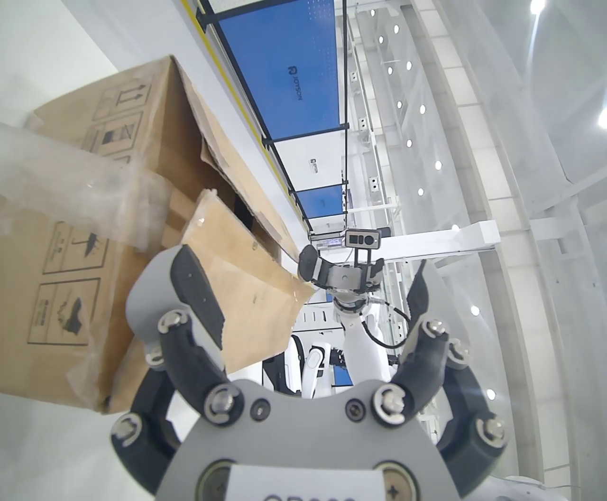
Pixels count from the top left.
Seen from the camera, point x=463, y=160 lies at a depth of 5.22 m.
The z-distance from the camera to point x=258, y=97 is 2.33 m.
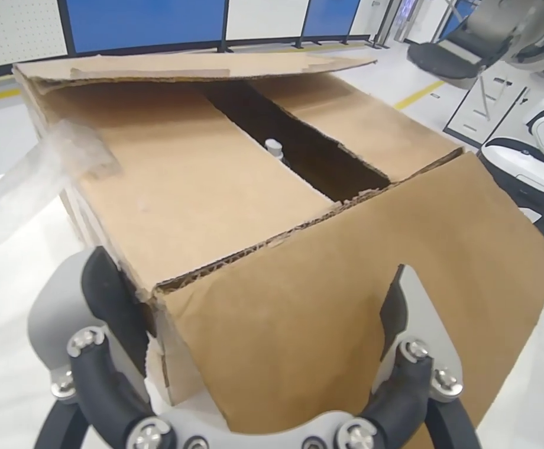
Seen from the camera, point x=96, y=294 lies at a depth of 0.09 m.
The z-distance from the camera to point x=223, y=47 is 2.80 m.
